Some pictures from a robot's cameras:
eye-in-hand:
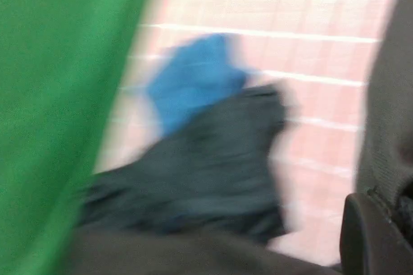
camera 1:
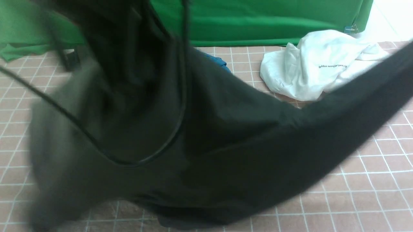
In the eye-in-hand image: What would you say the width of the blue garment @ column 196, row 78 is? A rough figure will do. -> Approximately 133 mm.
